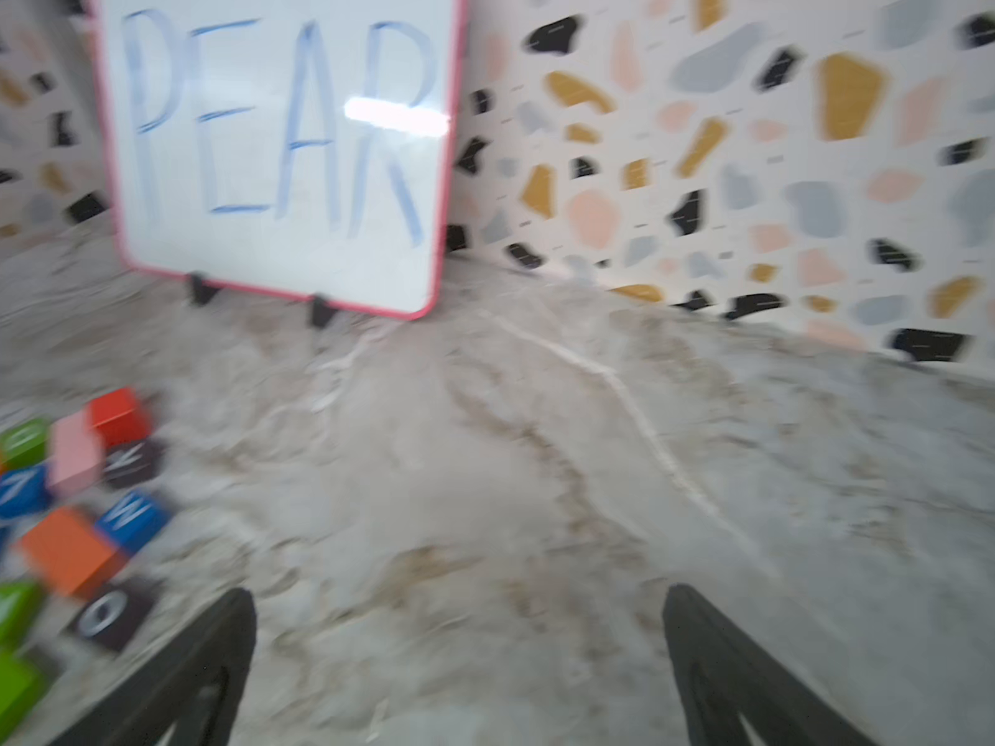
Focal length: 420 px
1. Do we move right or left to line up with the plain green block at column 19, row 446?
Left.
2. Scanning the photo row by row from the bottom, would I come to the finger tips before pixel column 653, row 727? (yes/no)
No.
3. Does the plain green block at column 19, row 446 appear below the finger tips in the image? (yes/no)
No.
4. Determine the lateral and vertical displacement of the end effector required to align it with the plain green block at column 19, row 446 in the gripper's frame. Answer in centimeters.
Left: 32.2 cm, down: 9.4 cm.
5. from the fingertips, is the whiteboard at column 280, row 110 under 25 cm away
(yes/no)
No.
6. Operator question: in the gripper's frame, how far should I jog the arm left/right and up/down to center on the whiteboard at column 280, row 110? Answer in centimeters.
Left: 16.3 cm, up: 11.5 cm.
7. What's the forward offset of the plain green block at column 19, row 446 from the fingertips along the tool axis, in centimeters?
18.4 cm.
